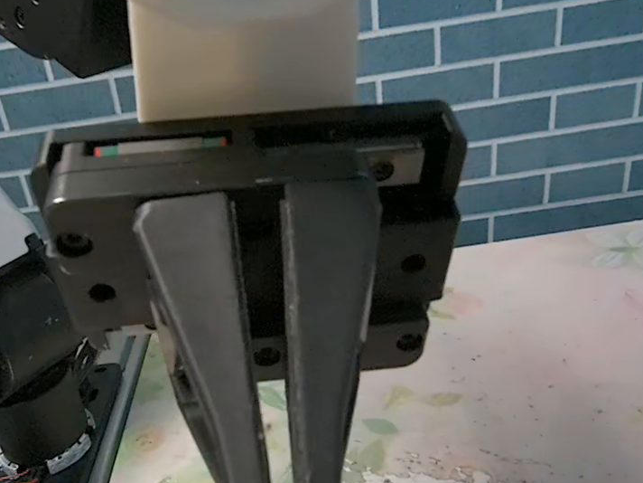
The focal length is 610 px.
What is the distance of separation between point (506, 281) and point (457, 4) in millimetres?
268

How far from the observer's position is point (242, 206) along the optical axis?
0.135m

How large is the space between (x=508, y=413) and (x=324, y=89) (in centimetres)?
35.1

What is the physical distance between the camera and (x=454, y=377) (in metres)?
0.480

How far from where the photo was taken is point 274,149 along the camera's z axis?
0.484 feet

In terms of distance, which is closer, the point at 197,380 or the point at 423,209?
the point at 197,380

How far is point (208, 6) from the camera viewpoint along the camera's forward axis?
0.093 meters

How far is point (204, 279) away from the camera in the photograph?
119 mm

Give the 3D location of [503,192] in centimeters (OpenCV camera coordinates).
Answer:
(20.6, -4.9, 73.2)

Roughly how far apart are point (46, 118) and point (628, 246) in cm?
62.3

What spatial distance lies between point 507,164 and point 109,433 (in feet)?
1.663

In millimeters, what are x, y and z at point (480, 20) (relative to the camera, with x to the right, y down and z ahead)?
(160, -208, 662)

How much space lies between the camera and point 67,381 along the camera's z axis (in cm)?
41.6

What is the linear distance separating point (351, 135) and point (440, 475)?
0.985 feet

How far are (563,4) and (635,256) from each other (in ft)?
0.818

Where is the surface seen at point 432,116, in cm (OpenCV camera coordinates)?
(2.6, -2.8, 15.4)

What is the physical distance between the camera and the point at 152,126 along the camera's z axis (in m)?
0.146

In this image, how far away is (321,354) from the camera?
4.51 inches

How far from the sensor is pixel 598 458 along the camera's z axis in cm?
39.6
